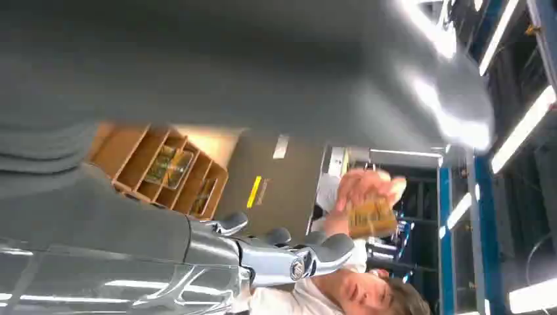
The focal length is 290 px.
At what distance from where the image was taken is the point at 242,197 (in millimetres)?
598

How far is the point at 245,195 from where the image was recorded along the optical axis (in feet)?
1.95

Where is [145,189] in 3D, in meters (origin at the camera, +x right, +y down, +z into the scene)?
(-0.169, 0.038, 0.358)

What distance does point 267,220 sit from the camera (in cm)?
53.5

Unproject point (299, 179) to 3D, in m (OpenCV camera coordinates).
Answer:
(0.041, 0.039, 0.559)

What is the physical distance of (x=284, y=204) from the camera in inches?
21.25

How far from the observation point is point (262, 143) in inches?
26.46

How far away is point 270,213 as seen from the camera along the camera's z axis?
1.774 ft

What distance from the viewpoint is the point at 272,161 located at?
61.8 centimetres

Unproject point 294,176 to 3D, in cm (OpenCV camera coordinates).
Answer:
(3.1, 3.4, 56.7)

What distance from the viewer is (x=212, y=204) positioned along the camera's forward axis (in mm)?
401

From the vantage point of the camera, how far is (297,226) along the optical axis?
1.637ft
